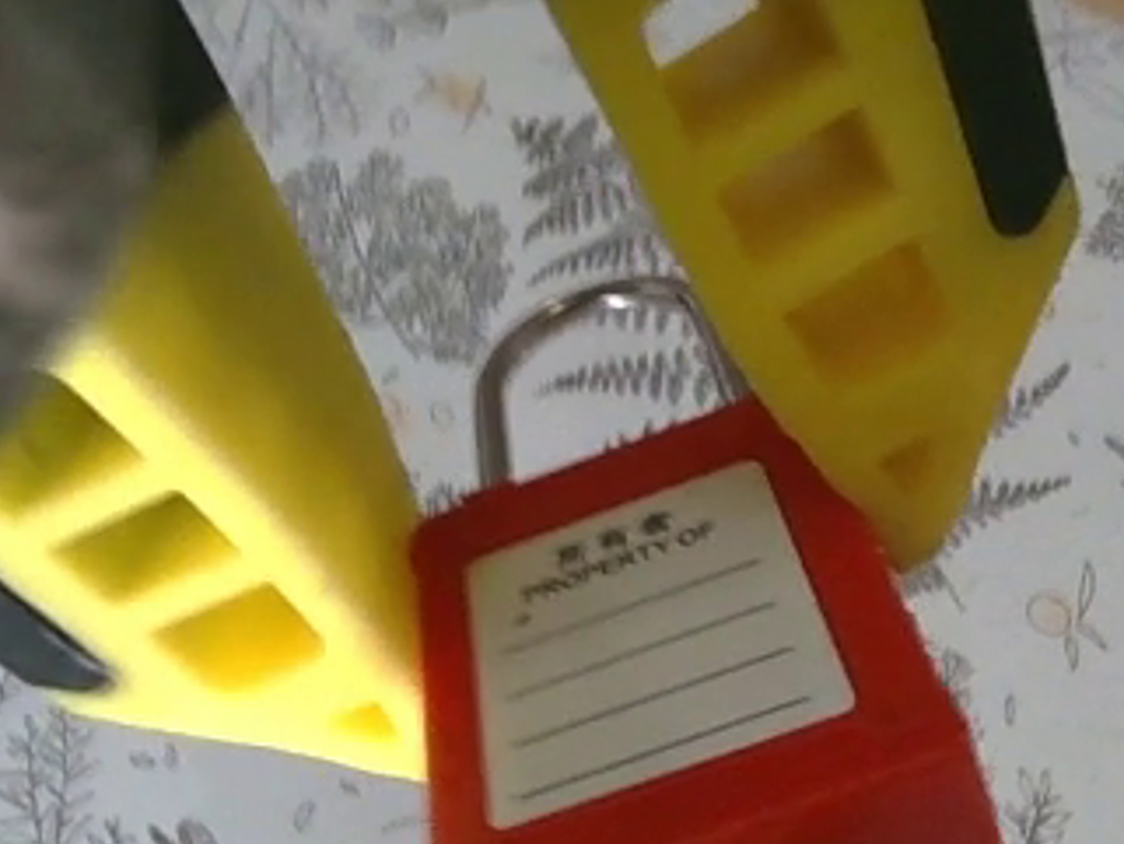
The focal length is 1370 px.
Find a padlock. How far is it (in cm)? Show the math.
Pixel: (684, 684)
Opposite edges: (424, 721), (887, 571)
Apparent size = √((887 - 424)² + (721 - 571)²) = 487 px
True size ≈ 3.6 cm
Distance from the camera = focal length · true size / apparent size = 1370 · 3.6 / 487 = 10.1 cm
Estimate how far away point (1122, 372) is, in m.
0.286
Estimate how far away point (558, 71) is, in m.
0.349
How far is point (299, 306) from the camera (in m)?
0.121
